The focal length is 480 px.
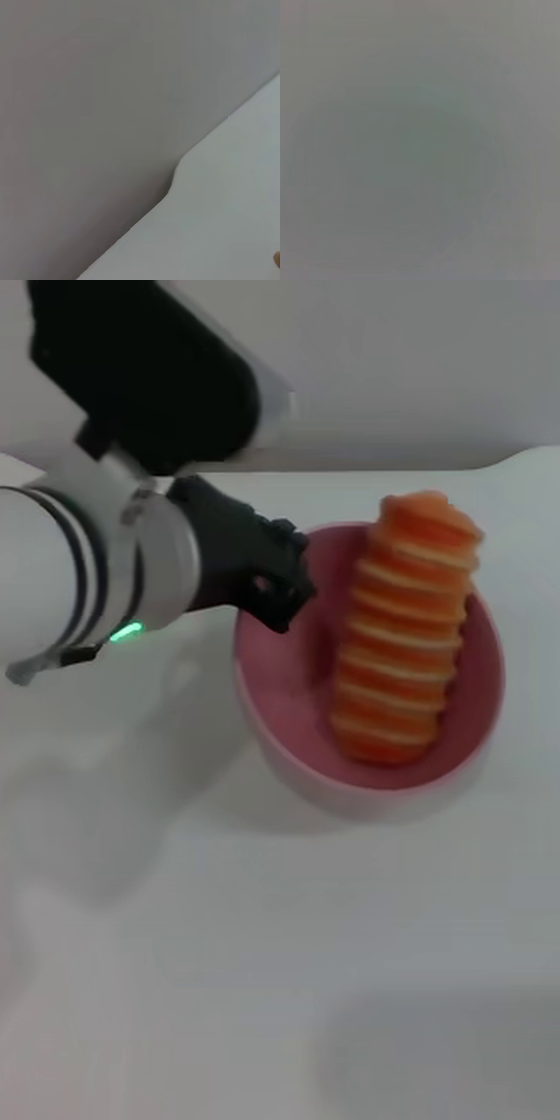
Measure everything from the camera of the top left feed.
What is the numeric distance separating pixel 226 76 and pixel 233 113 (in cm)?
4.7

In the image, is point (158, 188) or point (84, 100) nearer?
point (84, 100)

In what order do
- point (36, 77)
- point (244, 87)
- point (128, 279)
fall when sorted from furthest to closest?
point (244, 87) > point (128, 279) > point (36, 77)

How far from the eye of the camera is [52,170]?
0.371m

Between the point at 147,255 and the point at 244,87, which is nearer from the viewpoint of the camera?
the point at 147,255

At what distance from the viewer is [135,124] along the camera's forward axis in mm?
421

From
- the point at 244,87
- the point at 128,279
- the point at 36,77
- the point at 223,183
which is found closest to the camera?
the point at 36,77

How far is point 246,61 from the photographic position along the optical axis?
0.511m

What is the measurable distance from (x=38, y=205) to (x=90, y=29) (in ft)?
0.460

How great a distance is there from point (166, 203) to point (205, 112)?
0.354 ft

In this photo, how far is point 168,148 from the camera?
1.526 feet

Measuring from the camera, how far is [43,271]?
39.9 cm

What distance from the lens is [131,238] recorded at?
416 millimetres

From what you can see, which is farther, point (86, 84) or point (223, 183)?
point (223, 183)

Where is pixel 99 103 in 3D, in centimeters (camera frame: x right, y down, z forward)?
(-3.2, -2.9, 38.4)

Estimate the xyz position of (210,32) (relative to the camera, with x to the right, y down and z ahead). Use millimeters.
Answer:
(65, -99, 453)

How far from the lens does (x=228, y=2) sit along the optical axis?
0.458 meters

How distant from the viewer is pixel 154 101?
42.9 cm

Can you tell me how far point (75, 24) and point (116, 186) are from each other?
0.504ft

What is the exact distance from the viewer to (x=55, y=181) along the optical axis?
377 millimetres

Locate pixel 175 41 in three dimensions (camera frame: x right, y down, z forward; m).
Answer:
(0.031, -0.086, 0.423)

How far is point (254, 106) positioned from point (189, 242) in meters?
0.190

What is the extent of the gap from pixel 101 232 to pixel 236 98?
20.8 centimetres
